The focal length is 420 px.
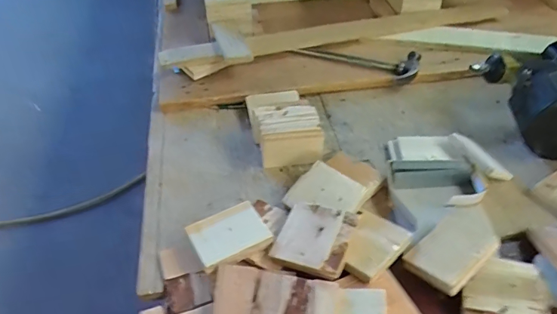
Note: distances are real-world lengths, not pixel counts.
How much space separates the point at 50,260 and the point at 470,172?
114.8 centimetres

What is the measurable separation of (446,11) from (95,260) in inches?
45.09

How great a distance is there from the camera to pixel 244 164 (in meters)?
0.65

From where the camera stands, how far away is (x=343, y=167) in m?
0.65

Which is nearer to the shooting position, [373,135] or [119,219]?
[373,135]

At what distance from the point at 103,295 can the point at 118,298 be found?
0.04 metres

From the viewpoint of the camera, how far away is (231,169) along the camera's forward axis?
25.25 inches

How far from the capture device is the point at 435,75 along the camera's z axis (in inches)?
30.92

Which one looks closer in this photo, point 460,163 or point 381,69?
point 460,163

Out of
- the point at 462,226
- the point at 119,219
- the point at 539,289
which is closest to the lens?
the point at 539,289

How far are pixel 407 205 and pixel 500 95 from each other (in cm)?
34.1

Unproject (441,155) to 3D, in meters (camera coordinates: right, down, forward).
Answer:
(0.247, -0.003, 0.638)

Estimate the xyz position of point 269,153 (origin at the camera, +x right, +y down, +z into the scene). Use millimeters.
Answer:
(-14, -5, 630)

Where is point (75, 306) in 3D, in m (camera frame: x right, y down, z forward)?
(-0.571, 0.420, 1.191)

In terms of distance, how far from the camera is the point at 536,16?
0.94 metres

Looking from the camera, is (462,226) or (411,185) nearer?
(462,226)

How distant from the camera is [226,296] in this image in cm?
46.7

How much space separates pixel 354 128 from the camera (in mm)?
728

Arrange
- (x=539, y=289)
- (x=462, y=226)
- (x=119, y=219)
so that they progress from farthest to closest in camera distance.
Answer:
(x=119, y=219)
(x=462, y=226)
(x=539, y=289)

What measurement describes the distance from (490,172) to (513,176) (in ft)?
0.18

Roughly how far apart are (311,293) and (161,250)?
7.81 inches

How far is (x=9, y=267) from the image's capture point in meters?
1.18

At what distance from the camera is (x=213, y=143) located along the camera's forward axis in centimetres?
68.5
